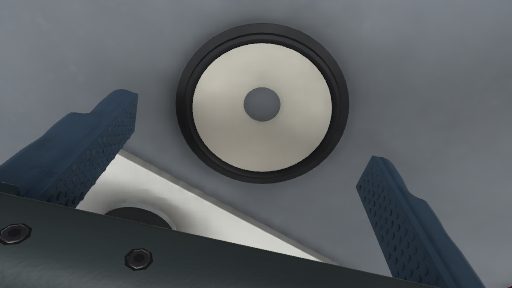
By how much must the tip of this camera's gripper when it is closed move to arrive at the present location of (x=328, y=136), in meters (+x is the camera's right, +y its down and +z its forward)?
(0.043, -0.004, 0.038)

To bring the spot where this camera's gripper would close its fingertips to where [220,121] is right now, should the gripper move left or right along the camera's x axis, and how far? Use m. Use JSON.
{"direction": "left", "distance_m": 0.021}

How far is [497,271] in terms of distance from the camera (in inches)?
10.57

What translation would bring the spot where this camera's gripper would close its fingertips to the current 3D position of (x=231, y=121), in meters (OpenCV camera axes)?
(-0.015, -0.014, 0.047)

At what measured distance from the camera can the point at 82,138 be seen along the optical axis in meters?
0.103

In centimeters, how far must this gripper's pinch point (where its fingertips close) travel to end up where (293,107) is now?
5.3

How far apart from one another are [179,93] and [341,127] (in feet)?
0.314

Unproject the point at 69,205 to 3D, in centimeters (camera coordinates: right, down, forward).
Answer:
(-5.6, 1.8, 9.6)

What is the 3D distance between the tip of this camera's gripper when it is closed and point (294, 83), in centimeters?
5.3

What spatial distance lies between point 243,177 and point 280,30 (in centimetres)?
9.4

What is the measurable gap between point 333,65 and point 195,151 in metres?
0.096

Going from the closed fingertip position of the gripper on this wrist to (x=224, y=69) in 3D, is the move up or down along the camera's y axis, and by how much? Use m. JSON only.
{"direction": "up", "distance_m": 0.041}

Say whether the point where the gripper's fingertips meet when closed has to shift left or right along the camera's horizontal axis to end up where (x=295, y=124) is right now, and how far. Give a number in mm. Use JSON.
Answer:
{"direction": "right", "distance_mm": 25}

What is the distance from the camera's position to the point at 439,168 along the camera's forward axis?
220 mm

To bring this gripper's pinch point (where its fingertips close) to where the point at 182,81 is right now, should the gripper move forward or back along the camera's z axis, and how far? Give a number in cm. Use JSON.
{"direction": "forward", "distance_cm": 2.6}

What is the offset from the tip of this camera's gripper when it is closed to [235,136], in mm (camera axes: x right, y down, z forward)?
(-12, -4, 50)

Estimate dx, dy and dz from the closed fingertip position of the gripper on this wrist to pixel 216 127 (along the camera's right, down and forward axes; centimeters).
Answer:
(-2.4, -1.0, 4.5)

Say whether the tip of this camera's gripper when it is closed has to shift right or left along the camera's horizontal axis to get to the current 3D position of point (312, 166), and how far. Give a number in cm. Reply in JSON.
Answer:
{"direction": "right", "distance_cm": 3.6}

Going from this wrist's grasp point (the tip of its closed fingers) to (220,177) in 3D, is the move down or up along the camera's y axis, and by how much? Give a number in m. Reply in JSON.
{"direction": "down", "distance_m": 0.024}

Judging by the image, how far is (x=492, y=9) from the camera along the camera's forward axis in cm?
17.1
